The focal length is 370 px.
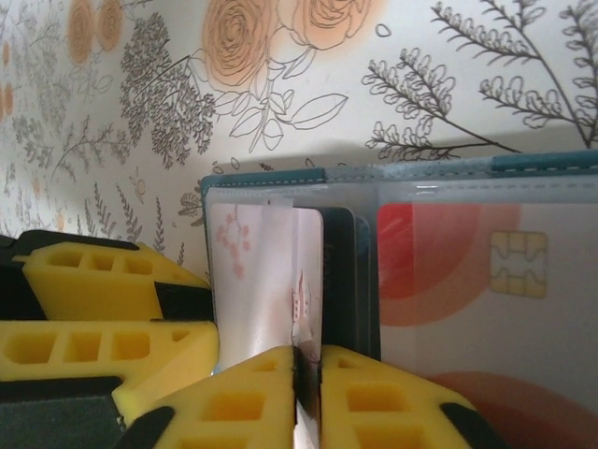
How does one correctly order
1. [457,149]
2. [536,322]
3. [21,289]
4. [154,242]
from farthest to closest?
1. [154,242]
2. [21,289]
3. [457,149]
4. [536,322]

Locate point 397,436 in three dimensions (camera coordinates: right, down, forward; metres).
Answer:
(0.015, 0.034, 0.057)

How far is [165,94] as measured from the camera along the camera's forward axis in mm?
159

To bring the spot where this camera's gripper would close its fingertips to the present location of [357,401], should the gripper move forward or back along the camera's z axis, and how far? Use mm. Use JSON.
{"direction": "back", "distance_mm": 24}

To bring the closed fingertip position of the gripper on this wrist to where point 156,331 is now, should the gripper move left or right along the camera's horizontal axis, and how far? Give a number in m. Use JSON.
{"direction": "left", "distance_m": 0.045}

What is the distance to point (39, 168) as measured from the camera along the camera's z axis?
284mm

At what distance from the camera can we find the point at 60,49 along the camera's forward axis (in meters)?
0.24

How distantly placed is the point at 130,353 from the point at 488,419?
0.09m

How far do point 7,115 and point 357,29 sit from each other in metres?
0.38

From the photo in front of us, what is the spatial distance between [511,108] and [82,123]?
23.4 cm

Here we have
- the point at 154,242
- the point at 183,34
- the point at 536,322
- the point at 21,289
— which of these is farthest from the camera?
the point at 154,242

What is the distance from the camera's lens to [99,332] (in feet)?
0.33

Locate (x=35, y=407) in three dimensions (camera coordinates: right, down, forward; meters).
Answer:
(-0.059, 0.040, 0.080)

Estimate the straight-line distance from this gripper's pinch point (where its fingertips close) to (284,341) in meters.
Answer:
0.009

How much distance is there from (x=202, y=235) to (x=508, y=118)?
11.4 cm

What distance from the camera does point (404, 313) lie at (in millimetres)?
78

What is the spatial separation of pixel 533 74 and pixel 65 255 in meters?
0.15

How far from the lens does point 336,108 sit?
4.04 inches

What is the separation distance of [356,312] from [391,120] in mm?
49

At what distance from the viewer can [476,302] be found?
0.07 m

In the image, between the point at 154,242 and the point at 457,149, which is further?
the point at 154,242

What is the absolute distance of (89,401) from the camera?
0.08 meters

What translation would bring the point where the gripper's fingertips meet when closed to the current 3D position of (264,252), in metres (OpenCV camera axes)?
(-0.012, -0.028, 0.010)

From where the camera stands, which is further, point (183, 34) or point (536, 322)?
point (183, 34)

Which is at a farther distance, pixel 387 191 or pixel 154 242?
pixel 154 242

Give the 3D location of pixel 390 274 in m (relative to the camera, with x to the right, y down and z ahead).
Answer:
(0.019, 0.011, 0.080)

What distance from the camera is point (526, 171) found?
0.219ft
